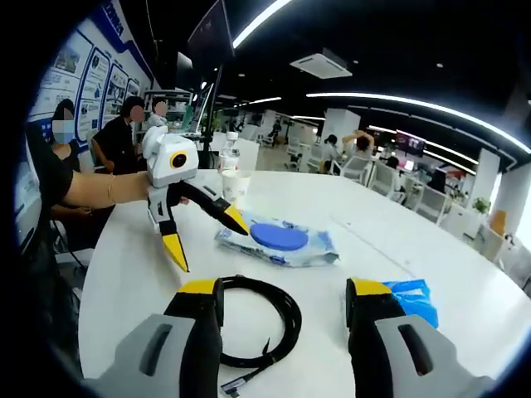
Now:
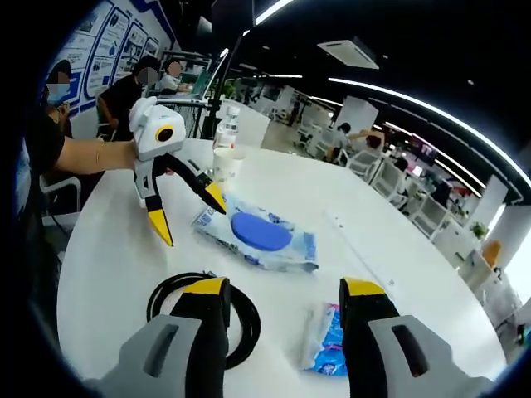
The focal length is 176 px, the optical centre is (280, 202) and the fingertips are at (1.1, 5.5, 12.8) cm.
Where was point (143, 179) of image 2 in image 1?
[158, 205]
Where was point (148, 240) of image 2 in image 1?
[164, 265]
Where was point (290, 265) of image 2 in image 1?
[313, 259]
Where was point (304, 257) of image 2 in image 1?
[324, 249]
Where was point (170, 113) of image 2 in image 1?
[182, 139]
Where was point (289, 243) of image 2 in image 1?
[307, 242]
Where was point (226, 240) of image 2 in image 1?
[251, 246]
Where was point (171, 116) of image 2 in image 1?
[183, 142]
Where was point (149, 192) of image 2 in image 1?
[164, 217]
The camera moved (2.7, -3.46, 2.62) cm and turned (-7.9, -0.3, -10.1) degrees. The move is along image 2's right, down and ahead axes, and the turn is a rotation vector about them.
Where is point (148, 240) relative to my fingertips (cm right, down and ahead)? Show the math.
Match in image 1: (164, 265)
Lens distortion: too large to triangulate
Depth by eye: about 20.8 cm
Right of the camera: about -20.4 cm
Down from the camera: about 5.9 cm
Offset = (right, down, depth) - fingertips = (-20.4, 5.9, 20.8) - (1.1, 5.5, 12.8) = (-21.5, 0.4, 8.0) cm
If I closed now, would that point be between the fingertips? no
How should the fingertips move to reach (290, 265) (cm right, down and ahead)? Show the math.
Match in image 1: (313, 259)
Lens distortion: small
Corrected for the turn = (313, 259) rotated by (7.9, 0.3, 10.1) degrees = (305, 238)
Shift in y = 238 - 265 = -27 px
Pixels from centre = 238 - 202 = 36 px
Depth = (focal length * move down - pixels from centre * move ahead) / shift = (176 * (-3.46) - 36 * 2.62) / (-27) = (-608.96 - 94.32) / (-27) = -703.28 / (-27) = 26.0 cm
Right of the camera: about 1.5 cm
Down from the camera: about 9.9 cm
Offset = (right, down, depth) - fingertips = (1.5, 9.9, 26.0) - (1.1, 5.5, 12.8) = (0.4, 4.4, 13.2) cm
If I closed now, would that point be between the fingertips? no
